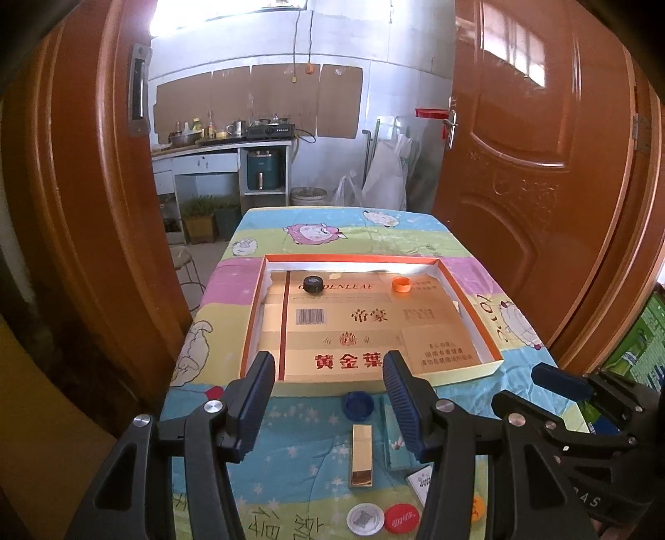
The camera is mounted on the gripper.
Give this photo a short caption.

Gripper facing a table by an open doorway

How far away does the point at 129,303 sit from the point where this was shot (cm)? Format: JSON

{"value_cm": 18.8}

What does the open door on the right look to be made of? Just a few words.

Reddish-brown wood, or a wood-look finish

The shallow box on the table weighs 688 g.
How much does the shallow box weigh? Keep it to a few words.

688 g

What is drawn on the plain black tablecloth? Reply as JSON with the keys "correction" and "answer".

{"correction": "The tablecloth is not plain black; it has bands of pastel colours.", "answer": "cartoon sheep"}

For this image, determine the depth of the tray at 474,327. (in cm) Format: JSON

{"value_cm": 31.5}

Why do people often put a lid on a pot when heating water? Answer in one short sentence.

A lid keeps the heat in, so the water boils sooner.

